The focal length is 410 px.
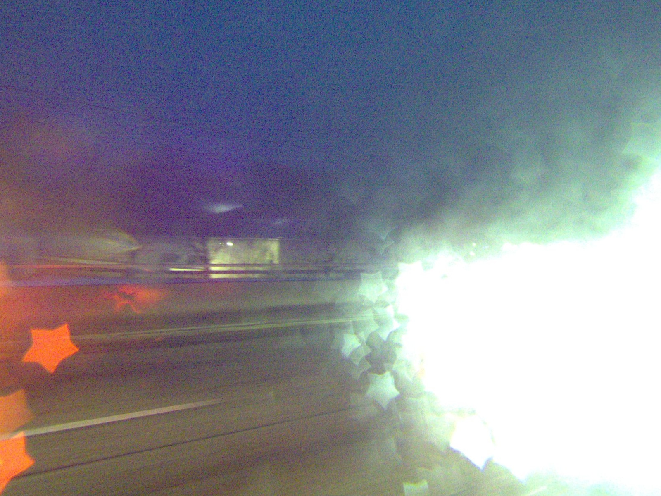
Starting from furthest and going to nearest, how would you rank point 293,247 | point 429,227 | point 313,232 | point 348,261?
point 293,247 → point 429,227 → point 313,232 → point 348,261

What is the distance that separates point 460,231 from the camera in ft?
160

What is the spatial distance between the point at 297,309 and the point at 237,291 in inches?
49.3

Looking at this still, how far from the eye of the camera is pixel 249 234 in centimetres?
5620

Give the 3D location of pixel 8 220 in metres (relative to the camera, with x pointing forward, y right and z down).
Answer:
(29.02, -22.61, -1.82)

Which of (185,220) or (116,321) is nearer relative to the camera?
(116,321)

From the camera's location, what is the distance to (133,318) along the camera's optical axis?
6.79 m

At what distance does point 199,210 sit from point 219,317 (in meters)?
31.0

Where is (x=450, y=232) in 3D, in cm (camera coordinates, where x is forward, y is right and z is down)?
(5022, 1488, -185)

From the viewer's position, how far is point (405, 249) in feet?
152

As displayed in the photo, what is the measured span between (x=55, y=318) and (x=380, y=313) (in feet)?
19.8

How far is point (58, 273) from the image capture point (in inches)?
255

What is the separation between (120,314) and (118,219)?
108 ft

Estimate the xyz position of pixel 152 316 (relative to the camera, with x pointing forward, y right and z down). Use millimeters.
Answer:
(6911, -2997, 1109)

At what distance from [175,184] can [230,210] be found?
5312 millimetres

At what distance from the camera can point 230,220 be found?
127ft

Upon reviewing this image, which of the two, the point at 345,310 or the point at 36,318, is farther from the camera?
the point at 345,310

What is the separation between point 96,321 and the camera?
653 centimetres

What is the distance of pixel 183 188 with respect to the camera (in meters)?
37.0

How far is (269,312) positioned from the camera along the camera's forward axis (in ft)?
25.9

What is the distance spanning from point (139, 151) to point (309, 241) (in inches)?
1124

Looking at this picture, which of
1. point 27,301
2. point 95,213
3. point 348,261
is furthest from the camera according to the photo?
point 95,213
